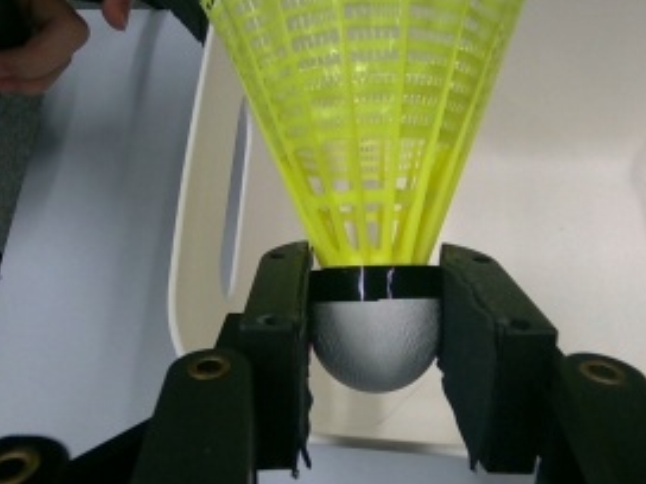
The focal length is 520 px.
the shuttlecock at <366, 105> z distance from camera	0.082 metres
more distant: pixel <416, 330> or pixel <17, 314>	pixel <17, 314>
sensor-to-pixel <602, 162> distance	0.303 metres
direct distance the shuttlecock at <366, 105>–pixel <433, 345>	0.043 metres
pixel <433, 345> z-depth	0.092 metres
3D dist pixel <39, 290> to pixel <17, 314>	0.017 metres
camera depth of pixel <374, 309>	0.089 metres
